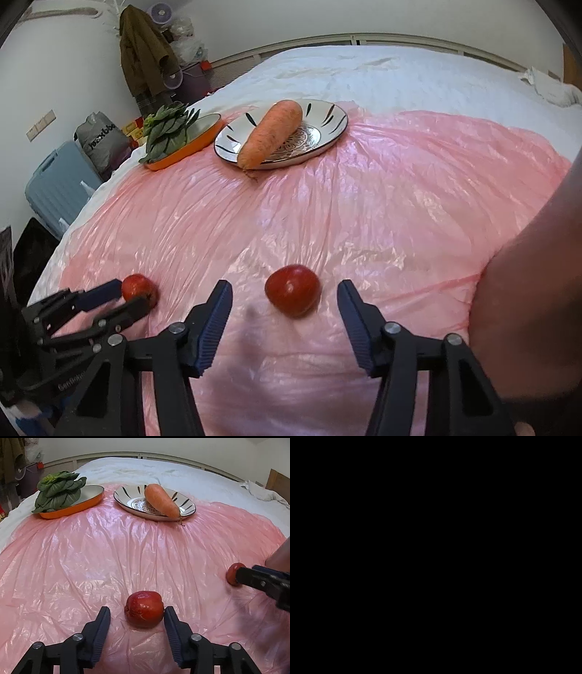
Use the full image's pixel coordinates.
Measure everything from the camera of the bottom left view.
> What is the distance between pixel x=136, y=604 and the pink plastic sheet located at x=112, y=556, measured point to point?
7.1 cm
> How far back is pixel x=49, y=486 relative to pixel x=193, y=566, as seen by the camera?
5.3 cm
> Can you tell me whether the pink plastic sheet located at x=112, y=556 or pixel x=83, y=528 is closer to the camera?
the pink plastic sheet located at x=112, y=556
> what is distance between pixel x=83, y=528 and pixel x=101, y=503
11.5 cm
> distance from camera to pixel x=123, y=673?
8.1 cm
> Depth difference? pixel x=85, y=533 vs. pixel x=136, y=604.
7.3 cm
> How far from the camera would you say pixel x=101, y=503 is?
27.9 cm
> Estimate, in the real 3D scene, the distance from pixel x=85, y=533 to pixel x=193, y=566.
15.1 cm
